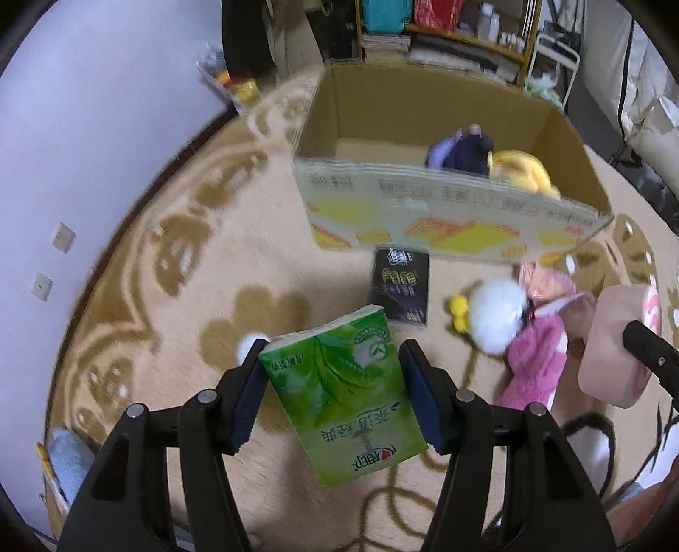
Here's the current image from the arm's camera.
If the hand sits mid-frame, which side of it, right or left, has more room to spare because of the yellow soft toy at column 522, row 170? Format: JSON
=> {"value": "left"}
If a flash went off at the camera, which object would its light reach last, the green tissue pack at column 346, row 395 or the black pack at column 401, row 289? Format: JSON
=> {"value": "the black pack"}
Does nudging the green tissue pack at column 346, row 395 toward the left edge of the picture mean closing in on the yellow soft toy at column 522, row 170 sideways? Format: JSON
=> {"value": "no"}
If the green tissue pack at column 346, row 395 stays put and the pink plush is nudged so they touch, which way is the pink plush nudged, right or left, as the camera sees it? Format: JSON
=> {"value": "left"}
In top-left-origin pixel coordinates, would checking whether the y of the green tissue pack at column 346, row 395 exceeds the y of the yellow soft toy at column 522, row 170 return true? Format: JSON
=> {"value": "yes"}
If this photo were printed across a two-page spread, which page would the pink plush be on, left or right? Format: JSON
=> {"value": "right"}
